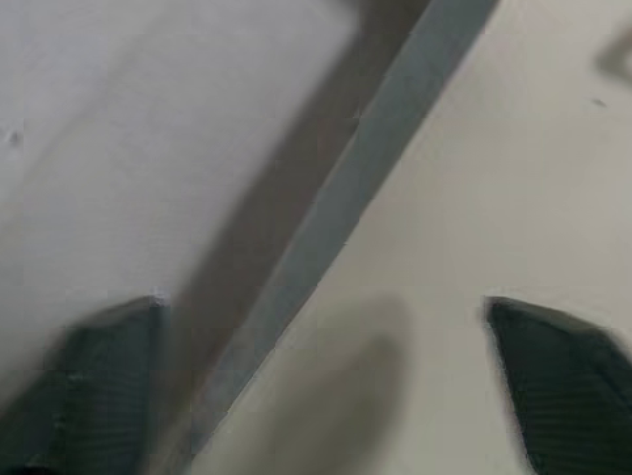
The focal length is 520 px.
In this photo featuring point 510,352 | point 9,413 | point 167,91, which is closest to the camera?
point 9,413

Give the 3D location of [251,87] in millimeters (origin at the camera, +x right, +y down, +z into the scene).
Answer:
(-16, -37, 128)

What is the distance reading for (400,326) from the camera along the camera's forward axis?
0.118 metres

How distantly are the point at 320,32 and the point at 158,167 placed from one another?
0.055 meters

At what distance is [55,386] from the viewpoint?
0.062 m

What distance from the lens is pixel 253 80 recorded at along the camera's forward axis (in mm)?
129

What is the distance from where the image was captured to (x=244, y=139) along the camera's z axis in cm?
12.3

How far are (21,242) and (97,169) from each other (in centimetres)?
2.3

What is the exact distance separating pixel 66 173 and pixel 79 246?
0.018 metres

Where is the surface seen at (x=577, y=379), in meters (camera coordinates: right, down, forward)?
(0.037, 0.020, 0.075)

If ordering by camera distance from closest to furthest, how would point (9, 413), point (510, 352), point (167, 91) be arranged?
point (9, 413), point (510, 352), point (167, 91)

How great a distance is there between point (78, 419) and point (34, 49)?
9.8 centimetres

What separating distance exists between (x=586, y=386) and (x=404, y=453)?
5.1 cm

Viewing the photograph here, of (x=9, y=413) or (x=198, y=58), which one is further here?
(x=198, y=58)

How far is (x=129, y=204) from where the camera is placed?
0.113 m

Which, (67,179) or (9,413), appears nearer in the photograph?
(9,413)

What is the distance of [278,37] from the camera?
134 mm

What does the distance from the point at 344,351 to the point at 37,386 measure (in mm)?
68

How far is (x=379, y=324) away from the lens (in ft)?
0.385

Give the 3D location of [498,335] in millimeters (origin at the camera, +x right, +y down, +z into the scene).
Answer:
(34, 18, 98)

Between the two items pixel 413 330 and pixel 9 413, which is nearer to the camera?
pixel 9 413

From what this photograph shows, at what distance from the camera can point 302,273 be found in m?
0.112

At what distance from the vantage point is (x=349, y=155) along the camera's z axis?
0.120 m
